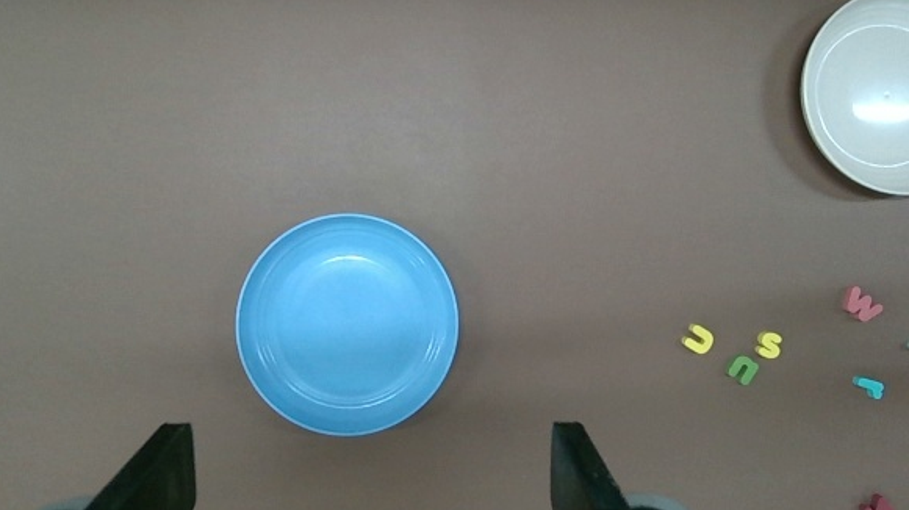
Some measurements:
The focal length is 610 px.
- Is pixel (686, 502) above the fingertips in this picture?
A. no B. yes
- A.
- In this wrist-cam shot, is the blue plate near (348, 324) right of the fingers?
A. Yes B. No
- B.
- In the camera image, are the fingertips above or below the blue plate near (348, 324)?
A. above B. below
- B.
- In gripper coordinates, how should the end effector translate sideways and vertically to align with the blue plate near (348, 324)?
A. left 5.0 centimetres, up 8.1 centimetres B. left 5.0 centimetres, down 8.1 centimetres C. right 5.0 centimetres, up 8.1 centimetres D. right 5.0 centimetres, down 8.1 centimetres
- B.
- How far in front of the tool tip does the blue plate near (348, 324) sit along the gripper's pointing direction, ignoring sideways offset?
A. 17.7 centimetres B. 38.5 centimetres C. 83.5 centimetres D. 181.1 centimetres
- B.
